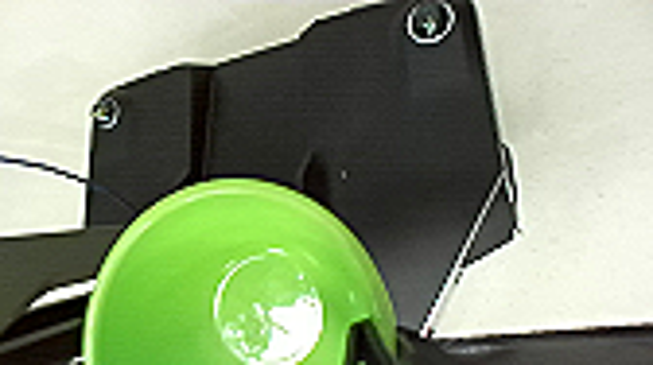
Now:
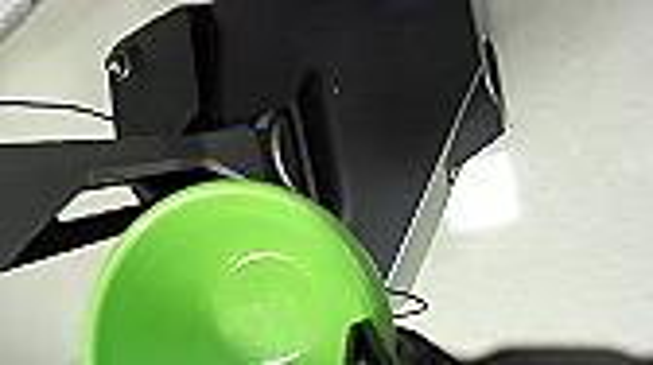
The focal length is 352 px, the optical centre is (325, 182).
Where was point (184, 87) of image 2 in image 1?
[175, 148]
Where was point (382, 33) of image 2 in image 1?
[398, 123]
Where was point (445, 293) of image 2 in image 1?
out of view
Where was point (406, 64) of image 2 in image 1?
[422, 157]
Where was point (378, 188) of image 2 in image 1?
hidden
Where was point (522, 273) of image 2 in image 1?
out of view
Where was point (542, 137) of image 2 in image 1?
[541, 237]
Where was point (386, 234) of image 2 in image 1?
hidden
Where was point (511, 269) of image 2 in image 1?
out of view
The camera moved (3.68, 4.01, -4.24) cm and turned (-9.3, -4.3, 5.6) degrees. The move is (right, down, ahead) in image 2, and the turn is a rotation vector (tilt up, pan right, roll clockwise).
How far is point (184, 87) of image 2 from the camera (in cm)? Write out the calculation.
Match in image 1: (175, 148)
Lens distortion: small
Corrected for the turn = (175, 148) rotated by (9.3, 4.3, -5.6) degrees = (197, 105)
Disparity in y = 105 − 87 = 18 px
Pixels from centre = 105 − 182 = -77 px
Depth = (focal length × move down − pixels from centre × move ahead) / disparity = (352 × 4.01 − (-77) × (-4.24)) / 18 = (1411.52 − 326.48) / 18 = 1085.04 / 18 = 60.3 cm
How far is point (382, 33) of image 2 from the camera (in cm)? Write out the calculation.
Match in image 1: (398, 123)
Lens distortion: small
Corrected for the turn = (398, 123) rotated by (9.3, 4.3, -5.6) degrees = (420, 52)
Disparity in x = 420 − 382 = 38 px
Pixels from centre = 420 − 325 = 95 px
Depth = (focal length × move right − pixels from centre × move ahead) / disparity = (352 × 3.68 − 95 × (-4.24)) / 38 = (1295.36 − (-402.8)) / 38 = 1698.16 / 38 = 44.7 cm
